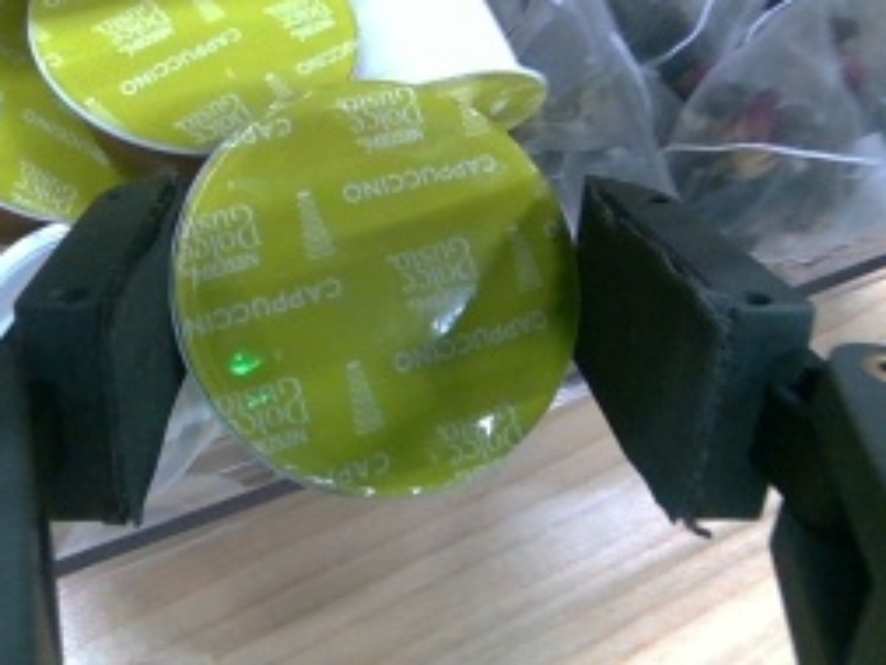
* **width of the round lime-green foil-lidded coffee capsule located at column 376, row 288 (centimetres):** 4.8
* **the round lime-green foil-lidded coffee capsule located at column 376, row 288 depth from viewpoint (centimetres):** 8.7
